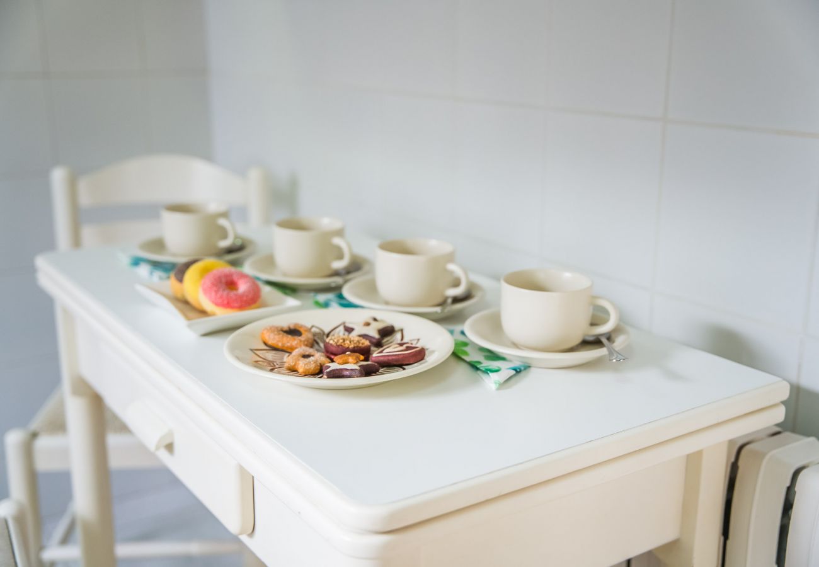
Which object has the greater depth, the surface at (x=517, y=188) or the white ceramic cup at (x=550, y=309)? The surface at (x=517, y=188)
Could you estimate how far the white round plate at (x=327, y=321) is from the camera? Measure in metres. 1.290 metres
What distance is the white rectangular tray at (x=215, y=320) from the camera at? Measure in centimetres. 128.1 centimetres
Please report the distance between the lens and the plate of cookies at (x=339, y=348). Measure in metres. 1.186 metres
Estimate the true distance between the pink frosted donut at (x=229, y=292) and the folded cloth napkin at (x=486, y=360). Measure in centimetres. 29.5 centimetres
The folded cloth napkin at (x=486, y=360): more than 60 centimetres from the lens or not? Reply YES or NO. YES
